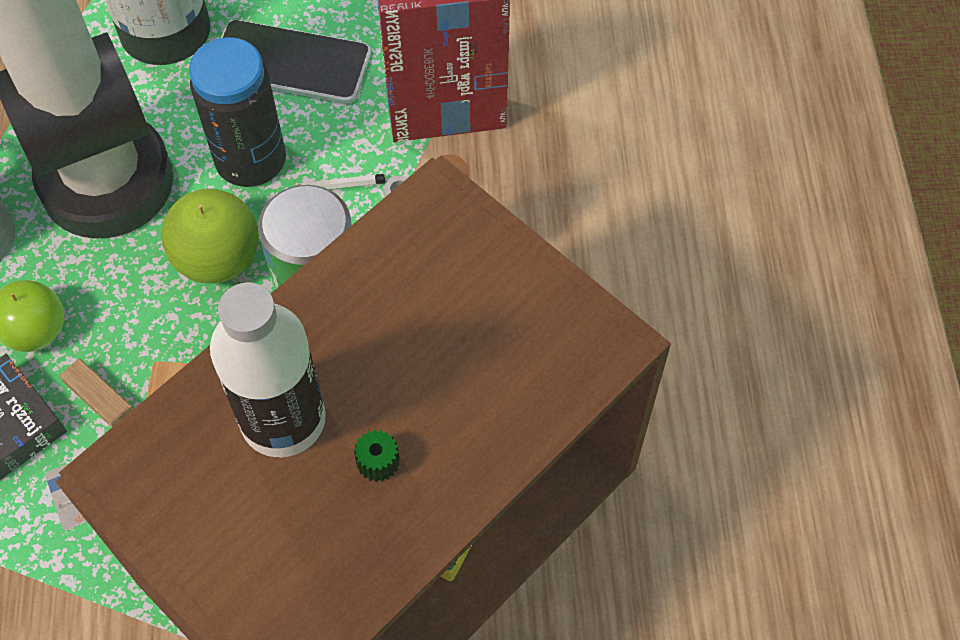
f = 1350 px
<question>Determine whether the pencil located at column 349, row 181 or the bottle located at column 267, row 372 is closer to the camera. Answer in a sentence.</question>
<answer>Between the bottle located at column 267, row 372 and the pencil located at column 349, row 181, the nearer to the camera turns out to be the bottle.</answer>
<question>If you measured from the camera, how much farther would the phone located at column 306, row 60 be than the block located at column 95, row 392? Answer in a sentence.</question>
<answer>The depth of the phone located at column 306, row 60 minus the depth of the block located at column 95, row 392 comes out to 16.8 cm.</answer>
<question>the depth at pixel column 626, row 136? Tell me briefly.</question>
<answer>Pixel column 626, row 136 is at a depth of 123.9 cm.</answer>
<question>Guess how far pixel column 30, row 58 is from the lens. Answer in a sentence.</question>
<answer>Seen from the camera, pixel column 30, row 58 lies at a depth of 100.2 cm.</answer>
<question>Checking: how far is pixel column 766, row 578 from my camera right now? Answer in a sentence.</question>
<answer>Along the camera's viewing axis, pixel column 766, row 578 is 104.7 cm out.</answer>
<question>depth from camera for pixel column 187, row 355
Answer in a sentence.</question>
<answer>From where the picture was taken, pixel column 187, row 355 is about 113.6 cm away.</answer>
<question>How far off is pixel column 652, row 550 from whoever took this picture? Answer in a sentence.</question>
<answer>The distance between the lens and pixel column 652, row 550 is 105.8 cm.</answer>
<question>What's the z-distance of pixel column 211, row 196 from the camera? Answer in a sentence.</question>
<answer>From the viewpoint of this photo, pixel column 211, row 196 is 112.4 cm away.</answer>
